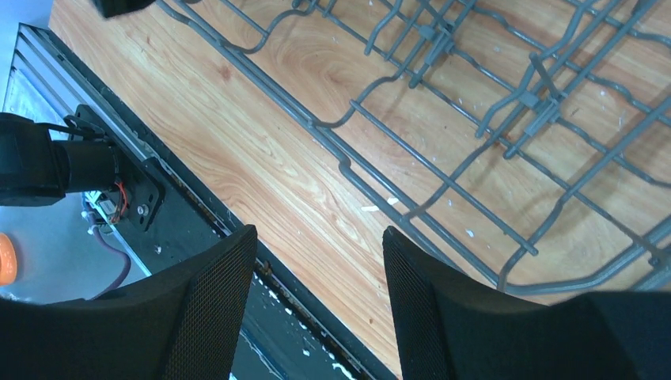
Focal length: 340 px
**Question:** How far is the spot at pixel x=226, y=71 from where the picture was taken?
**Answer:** 13.6 inches

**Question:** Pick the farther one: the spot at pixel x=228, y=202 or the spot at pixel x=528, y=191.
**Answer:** the spot at pixel x=228, y=202

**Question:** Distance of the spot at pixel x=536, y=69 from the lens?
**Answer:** 8.7 inches

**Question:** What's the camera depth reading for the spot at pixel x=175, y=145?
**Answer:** 15.4 inches

